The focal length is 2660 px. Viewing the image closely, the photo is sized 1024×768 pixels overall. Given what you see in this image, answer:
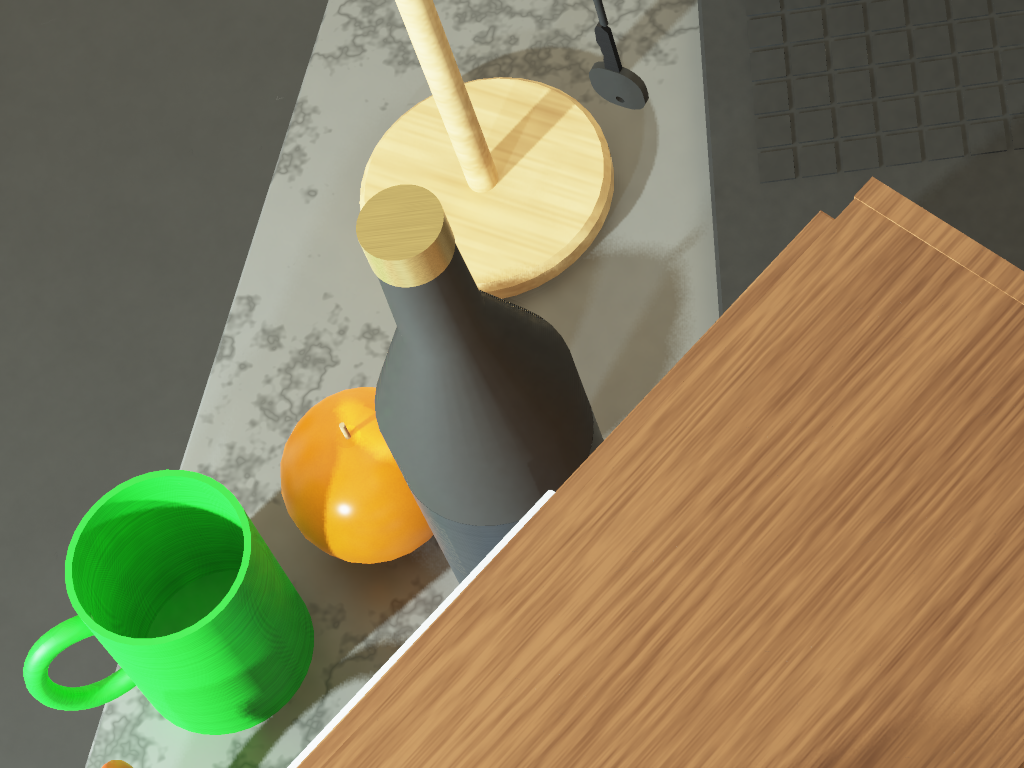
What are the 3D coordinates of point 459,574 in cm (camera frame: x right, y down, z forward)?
(-2.1, 7.6, 105.6)

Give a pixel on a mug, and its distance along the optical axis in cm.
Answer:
(164, 587), 116.6 cm

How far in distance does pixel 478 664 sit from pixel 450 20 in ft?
1.906

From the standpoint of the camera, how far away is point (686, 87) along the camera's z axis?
4.125ft

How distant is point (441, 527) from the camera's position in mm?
1011

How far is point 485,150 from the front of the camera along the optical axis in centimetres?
121.3

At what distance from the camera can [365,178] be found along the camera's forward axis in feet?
4.111

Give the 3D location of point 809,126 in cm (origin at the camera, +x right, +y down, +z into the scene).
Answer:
(13.6, -11.8, 121.6)

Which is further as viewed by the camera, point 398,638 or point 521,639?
point 398,638

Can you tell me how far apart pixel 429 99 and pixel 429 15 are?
0.146 meters

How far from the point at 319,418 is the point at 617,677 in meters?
0.377

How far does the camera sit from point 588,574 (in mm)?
795

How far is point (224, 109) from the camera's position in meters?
2.177

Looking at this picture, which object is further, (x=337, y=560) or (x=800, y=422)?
(x=337, y=560)

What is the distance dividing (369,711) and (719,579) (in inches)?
4.44

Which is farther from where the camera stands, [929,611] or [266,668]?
[266,668]

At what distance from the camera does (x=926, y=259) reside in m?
0.824

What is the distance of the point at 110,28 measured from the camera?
2245mm
